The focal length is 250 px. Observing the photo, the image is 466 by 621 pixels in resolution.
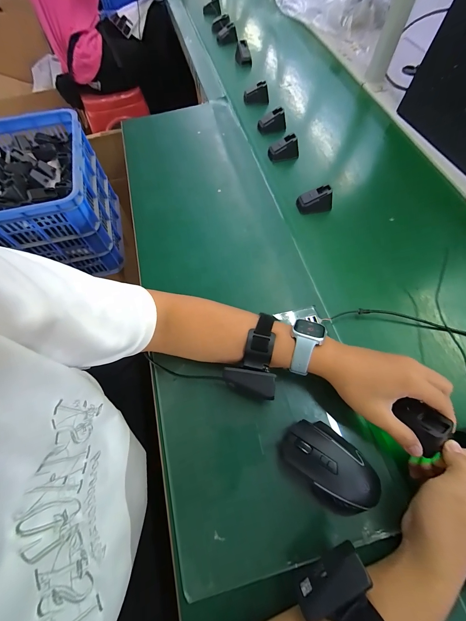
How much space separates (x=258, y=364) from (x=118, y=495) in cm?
26.3

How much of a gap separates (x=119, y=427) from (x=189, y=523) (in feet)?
0.519

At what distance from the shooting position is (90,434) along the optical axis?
30.7 cm

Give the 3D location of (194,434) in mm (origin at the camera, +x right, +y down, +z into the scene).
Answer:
(-61, 196, 391)

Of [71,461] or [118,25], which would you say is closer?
[71,461]

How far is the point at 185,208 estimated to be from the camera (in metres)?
0.530

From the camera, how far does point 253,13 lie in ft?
3.690

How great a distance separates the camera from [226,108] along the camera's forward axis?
66.6 centimetres

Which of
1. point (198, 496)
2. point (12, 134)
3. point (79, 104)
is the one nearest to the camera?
point (198, 496)

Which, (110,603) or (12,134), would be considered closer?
(110,603)

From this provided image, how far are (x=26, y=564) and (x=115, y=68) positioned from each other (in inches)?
63.55

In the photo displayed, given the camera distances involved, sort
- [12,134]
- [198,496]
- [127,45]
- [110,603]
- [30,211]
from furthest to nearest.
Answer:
[127,45] > [12,134] > [30,211] > [198,496] > [110,603]

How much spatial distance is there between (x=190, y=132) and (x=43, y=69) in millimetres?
1910

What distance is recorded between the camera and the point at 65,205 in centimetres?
60.1

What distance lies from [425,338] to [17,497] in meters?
0.549

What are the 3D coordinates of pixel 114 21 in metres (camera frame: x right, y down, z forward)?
(-0.537, -1.309, 1.152)

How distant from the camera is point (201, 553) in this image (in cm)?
29.9

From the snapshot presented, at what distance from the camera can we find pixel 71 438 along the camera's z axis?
0.270 meters

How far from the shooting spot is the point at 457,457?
0.259 meters

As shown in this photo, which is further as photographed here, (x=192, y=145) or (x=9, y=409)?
(x=192, y=145)

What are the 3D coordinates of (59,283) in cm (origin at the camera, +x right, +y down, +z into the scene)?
(-15.9, -2.4, 22.7)

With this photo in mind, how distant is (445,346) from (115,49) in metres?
1.655

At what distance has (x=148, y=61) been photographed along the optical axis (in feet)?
3.835
